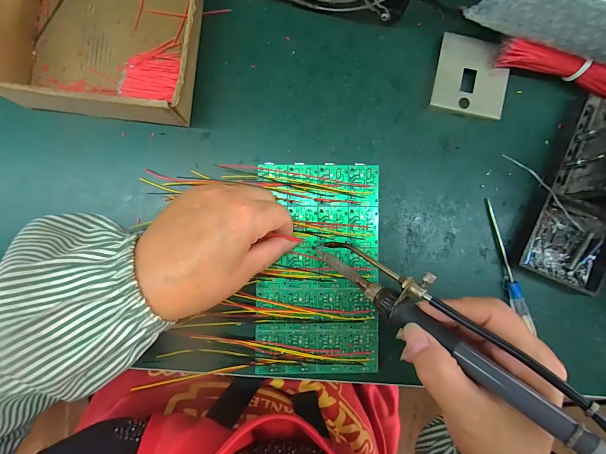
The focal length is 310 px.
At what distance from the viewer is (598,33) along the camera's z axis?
0.739 feet

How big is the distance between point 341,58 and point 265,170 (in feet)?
0.404

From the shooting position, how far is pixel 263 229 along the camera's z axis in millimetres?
195

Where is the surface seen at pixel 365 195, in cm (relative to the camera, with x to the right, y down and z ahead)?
(5.3, -2.7, 26.2)

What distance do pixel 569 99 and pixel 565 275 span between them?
0.524 feet

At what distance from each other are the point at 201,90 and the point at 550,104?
0.318 m

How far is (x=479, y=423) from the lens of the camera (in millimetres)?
162

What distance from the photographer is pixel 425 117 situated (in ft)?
0.903

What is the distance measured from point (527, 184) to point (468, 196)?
54 millimetres

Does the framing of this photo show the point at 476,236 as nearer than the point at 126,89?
No

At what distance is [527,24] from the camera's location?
23.4 centimetres

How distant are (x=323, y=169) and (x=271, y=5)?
0.154m

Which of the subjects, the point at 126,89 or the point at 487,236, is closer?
the point at 126,89

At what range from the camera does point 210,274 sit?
177mm

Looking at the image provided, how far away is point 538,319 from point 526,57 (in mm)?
229

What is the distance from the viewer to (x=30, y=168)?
0.893 feet

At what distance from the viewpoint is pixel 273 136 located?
0.275 meters

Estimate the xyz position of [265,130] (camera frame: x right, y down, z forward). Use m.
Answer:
(-0.034, -0.086, 0.275)

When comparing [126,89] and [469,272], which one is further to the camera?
[469,272]

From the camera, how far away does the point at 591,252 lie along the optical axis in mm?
272

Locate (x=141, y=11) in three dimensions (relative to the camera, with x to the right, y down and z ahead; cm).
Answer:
(-14.0, -18.7, 27.0)
